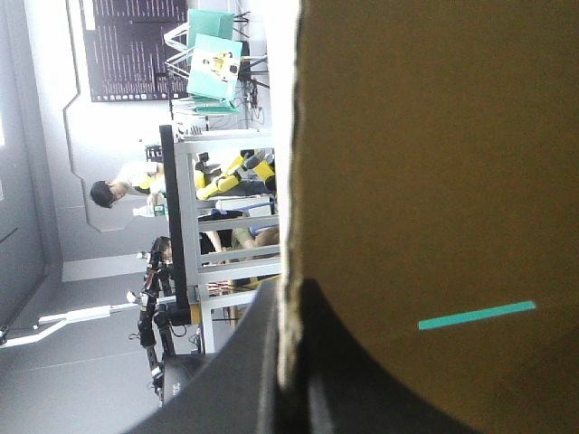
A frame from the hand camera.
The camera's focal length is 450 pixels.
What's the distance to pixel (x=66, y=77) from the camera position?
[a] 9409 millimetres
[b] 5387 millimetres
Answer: b
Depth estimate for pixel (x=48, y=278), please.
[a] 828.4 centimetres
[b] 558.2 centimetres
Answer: b
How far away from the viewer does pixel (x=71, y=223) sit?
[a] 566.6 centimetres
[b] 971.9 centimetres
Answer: a
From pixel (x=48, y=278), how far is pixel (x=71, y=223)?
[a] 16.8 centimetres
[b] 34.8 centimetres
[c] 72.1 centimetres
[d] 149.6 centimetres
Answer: c
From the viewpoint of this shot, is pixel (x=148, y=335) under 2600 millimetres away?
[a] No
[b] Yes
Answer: b
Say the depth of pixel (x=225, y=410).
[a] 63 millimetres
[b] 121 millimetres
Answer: a
